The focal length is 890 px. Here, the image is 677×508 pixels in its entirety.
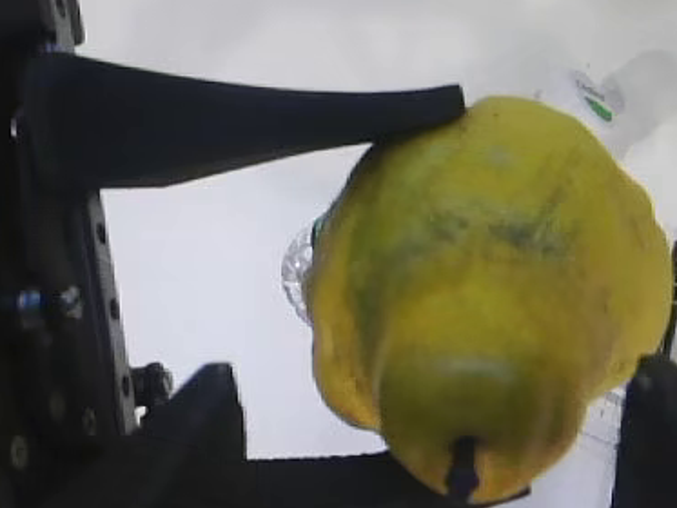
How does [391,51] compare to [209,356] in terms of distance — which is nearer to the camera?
[391,51]

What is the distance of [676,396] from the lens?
10.0cm

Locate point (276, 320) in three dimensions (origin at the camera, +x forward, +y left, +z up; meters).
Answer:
(0.543, 0.036, -0.039)

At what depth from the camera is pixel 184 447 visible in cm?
9.7

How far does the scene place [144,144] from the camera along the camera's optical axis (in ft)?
0.53

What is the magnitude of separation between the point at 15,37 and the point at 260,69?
39.4 centimetres

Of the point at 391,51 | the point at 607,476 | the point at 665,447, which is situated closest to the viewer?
the point at 665,447

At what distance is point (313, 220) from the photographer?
1.710 feet

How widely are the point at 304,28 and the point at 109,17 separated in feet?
0.66

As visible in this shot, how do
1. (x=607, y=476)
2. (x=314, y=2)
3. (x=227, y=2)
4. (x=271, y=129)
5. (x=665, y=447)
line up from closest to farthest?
(x=665, y=447) < (x=271, y=129) < (x=607, y=476) < (x=314, y=2) < (x=227, y=2)

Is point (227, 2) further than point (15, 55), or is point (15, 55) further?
point (227, 2)

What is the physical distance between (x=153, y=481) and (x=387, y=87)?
0.41 metres

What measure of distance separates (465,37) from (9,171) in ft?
1.05

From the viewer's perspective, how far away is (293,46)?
0.53m

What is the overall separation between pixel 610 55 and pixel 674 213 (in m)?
0.08

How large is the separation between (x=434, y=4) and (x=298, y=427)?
25.3 centimetres

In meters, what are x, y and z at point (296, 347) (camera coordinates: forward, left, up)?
(0.532, 0.024, -0.054)

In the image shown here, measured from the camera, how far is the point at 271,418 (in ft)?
1.80

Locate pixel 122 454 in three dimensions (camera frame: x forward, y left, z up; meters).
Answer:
(0.096, 0.022, -0.020)

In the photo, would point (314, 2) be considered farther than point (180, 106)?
Yes

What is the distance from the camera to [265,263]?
0.55 meters

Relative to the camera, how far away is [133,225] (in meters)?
0.64

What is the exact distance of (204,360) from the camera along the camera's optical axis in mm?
591
